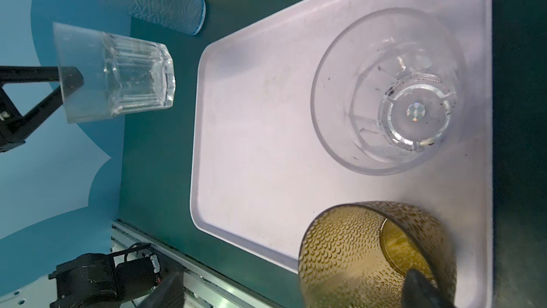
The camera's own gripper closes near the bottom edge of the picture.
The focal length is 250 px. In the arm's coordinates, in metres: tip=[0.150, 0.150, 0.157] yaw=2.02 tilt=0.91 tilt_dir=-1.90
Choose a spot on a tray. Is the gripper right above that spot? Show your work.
Tray: pixel (268, 178)
Where the gripper would land: (408, 223)
Error right in the picture ≈ -0.159 m
Error up in the picture ≈ 0.031 m
Picture right, in the arm's axes = (cos(yaw), sin(yaw)) = (cos(2.02), sin(2.02)) = (-0.434, 0.901)
Picture up, in the arm's axes = (-sin(yaw), cos(yaw)) = (-0.901, -0.434)
Move = error right * picture right + error up * picture up = -0.159 * (-0.434, 0.901) + 0.031 * (-0.901, -0.434) = (0.041, -0.157) m
Goal = tip + move = (0.150, 0.150) + (0.041, -0.157) = (0.191, -0.007) m
Length of the move = sqrt(0.041^2 + (-0.157)^2) = 0.162 m
Lined up (within 0.02 m)? 0.162 >= 0.02, so no
